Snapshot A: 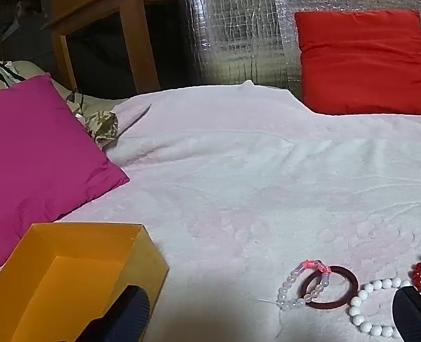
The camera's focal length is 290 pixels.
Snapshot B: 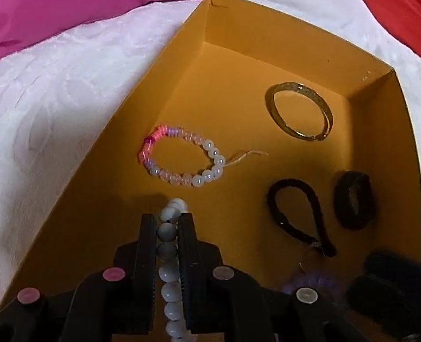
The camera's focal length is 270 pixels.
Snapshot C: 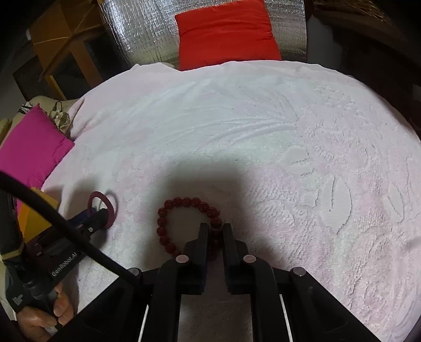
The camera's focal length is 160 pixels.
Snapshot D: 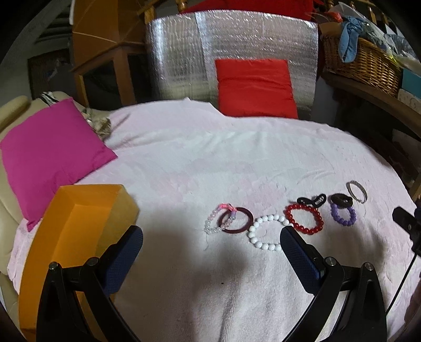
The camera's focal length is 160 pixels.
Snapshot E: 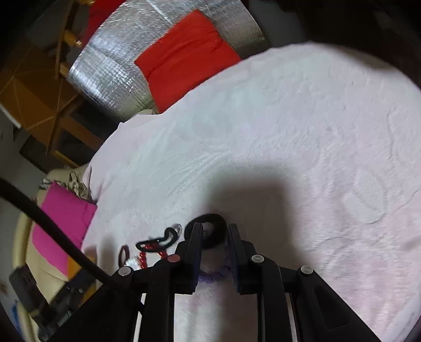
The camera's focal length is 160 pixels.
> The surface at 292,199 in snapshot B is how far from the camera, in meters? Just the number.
0.184
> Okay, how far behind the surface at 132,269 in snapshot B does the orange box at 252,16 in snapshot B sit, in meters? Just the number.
0.139
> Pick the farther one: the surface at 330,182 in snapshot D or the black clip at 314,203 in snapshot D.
surface at 330,182 in snapshot D
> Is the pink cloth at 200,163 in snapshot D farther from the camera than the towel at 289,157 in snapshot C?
Yes.
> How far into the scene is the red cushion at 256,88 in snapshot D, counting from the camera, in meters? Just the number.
0.666
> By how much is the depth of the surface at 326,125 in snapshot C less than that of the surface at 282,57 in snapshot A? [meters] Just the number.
0.751
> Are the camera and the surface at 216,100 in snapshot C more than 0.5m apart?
No.
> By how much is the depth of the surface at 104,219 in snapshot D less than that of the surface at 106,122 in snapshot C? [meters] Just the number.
0.119
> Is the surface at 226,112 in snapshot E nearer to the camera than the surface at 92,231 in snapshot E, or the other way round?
surface at 226,112 in snapshot E
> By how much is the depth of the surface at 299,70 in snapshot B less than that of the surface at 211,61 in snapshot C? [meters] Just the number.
0.207
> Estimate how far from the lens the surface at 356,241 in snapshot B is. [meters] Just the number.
0.181
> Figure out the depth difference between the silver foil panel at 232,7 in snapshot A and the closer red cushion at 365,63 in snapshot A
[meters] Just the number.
0.212
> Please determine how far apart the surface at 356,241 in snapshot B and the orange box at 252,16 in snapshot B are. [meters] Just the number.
0.209
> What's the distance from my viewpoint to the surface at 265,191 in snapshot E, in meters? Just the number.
0.157
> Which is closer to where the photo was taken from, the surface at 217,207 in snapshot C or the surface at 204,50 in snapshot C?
surface at 217,207 in snapshot C
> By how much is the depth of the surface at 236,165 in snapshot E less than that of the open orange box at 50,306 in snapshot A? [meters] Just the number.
0.085
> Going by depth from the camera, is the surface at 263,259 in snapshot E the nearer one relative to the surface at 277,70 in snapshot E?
Yes.
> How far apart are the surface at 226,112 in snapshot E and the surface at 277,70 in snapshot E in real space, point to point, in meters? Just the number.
0.152
